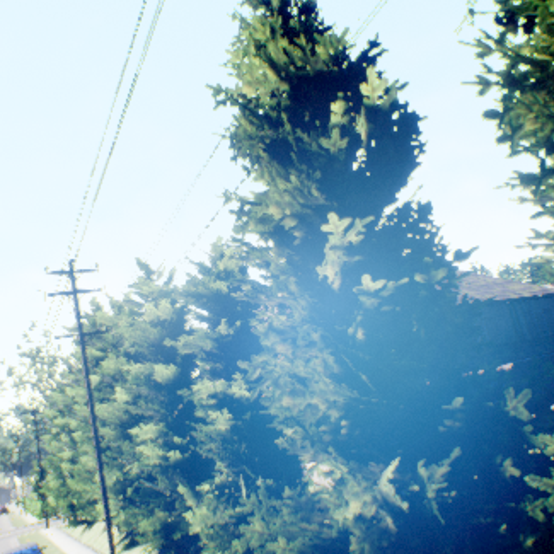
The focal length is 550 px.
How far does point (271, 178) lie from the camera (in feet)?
28.0

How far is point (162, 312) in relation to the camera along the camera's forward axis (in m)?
18.4

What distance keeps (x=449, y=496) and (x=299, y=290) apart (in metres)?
3.62

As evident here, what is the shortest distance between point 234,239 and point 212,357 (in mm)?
3963

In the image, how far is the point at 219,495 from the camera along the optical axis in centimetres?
1221

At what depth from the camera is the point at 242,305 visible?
1352 cm

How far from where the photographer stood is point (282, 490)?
12.9 metres

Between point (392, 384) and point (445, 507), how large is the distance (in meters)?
2.33

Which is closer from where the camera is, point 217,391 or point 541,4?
point 541,4

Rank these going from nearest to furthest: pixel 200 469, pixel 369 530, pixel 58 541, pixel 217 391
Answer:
pixel 369 530 < pixel 217 391 < pixel 200 469 < pixel 58 541

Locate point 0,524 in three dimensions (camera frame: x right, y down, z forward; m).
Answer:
(-36.33, 32.48, 67.30)

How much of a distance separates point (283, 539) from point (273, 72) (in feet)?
24.5

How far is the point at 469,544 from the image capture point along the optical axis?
688 cm

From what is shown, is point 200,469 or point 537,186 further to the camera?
point 200,469

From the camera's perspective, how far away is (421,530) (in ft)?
23.8

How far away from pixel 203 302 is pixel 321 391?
21.2ft

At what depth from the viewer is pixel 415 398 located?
825cm

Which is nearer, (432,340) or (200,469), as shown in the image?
(432,340)

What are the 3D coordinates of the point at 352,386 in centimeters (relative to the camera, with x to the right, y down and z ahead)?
(109, 167, 831)

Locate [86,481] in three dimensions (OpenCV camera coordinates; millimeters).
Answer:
(-9787, 10449, 26596)

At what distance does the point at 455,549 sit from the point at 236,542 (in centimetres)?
572

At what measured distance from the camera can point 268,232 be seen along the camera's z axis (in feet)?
30.5

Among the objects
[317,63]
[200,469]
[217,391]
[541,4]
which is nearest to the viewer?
[541,4]
